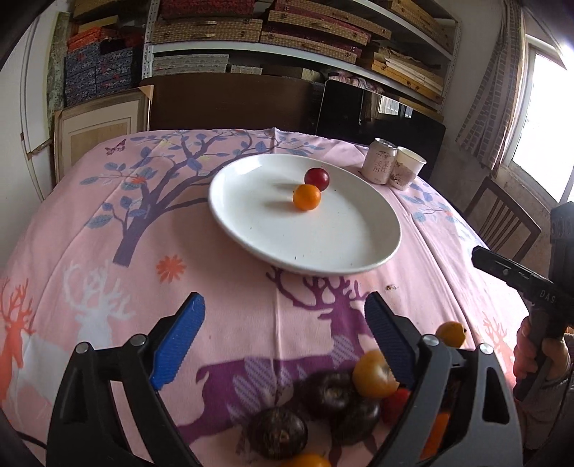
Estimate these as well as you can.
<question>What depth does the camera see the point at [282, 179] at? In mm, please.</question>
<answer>352</answer>
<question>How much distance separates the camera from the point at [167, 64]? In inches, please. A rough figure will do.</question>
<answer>29</answer>
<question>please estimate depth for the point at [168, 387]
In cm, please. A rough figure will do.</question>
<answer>12</answer>
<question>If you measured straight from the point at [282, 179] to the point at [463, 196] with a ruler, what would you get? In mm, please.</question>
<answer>1524</answer>
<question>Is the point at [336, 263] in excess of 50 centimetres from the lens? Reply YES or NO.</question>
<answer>NO</answer>
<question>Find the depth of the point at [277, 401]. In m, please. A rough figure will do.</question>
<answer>0.13</answer>
